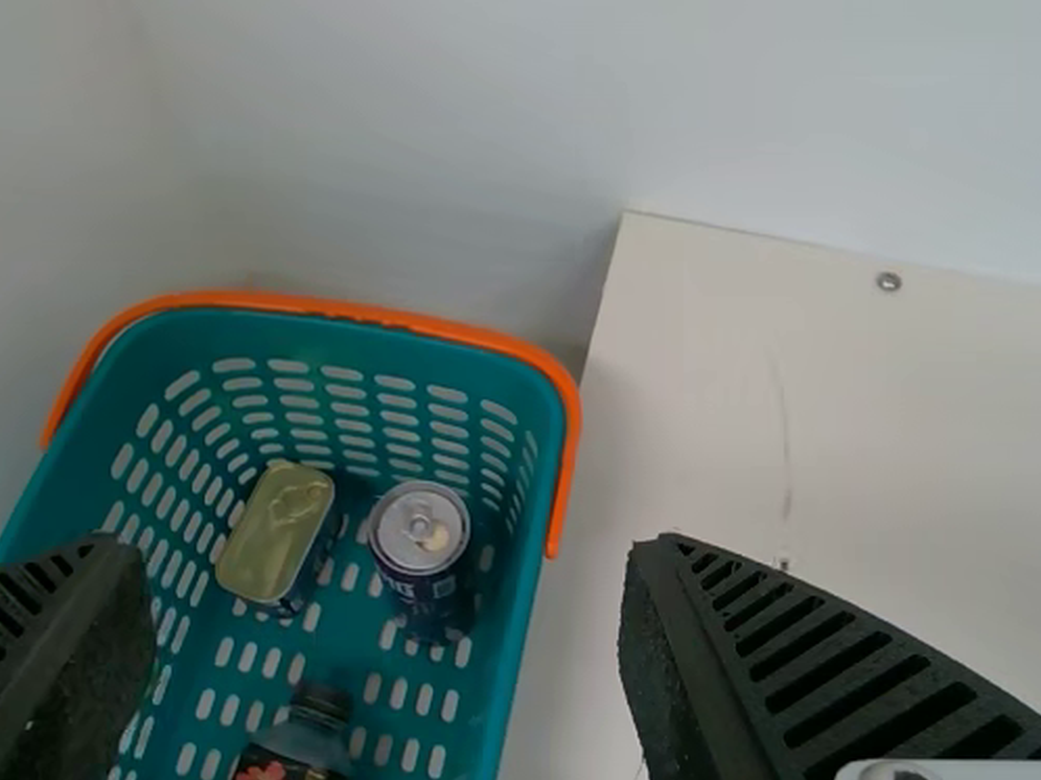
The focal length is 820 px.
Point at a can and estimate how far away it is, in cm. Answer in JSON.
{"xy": [421, 517], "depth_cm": 44.5}
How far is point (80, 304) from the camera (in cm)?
55.3
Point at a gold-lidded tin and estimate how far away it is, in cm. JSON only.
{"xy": [270, 559], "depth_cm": 55.1}
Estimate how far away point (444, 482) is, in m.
0.58
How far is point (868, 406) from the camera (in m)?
0.47
